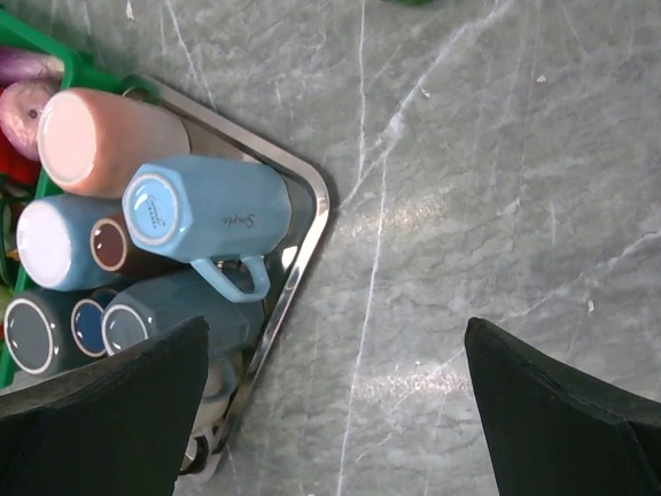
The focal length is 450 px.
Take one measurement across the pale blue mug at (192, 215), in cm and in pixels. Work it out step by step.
Physical span ≈ 12.2 cm
Edge pixels: (124, 194), (279, 243)
Span in the image = √((279 - 124)² + (243 - 194)²) = 163 px
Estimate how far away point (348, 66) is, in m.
0.34
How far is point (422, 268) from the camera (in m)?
0.34
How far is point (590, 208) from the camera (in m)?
0.29
